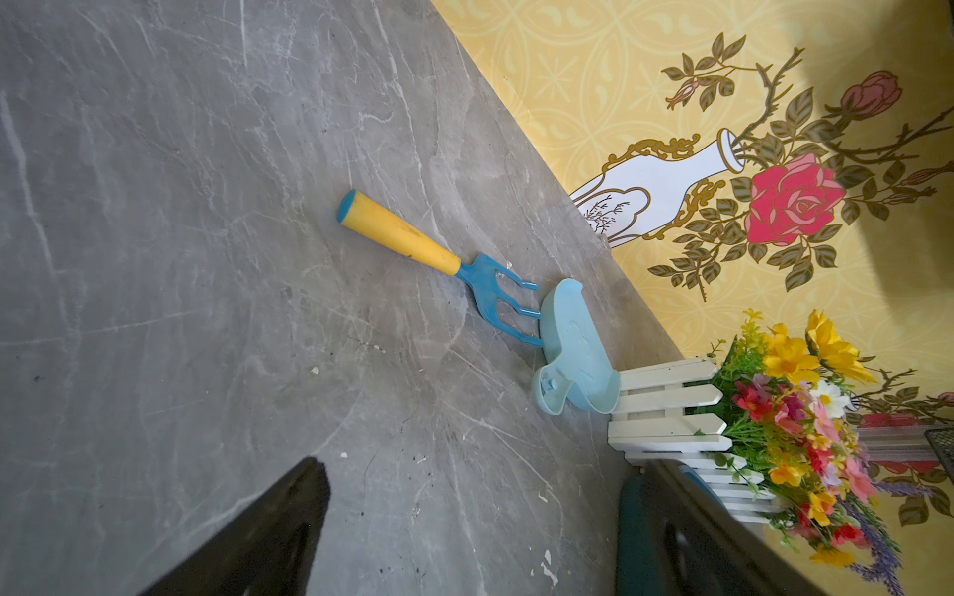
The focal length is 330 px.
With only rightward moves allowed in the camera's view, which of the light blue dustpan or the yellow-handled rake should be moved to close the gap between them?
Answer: The yellow-handled rake
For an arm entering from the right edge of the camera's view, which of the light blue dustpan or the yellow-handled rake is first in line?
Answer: The light blue dustpan
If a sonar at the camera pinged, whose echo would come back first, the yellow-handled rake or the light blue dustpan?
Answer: The yellow-handled rake
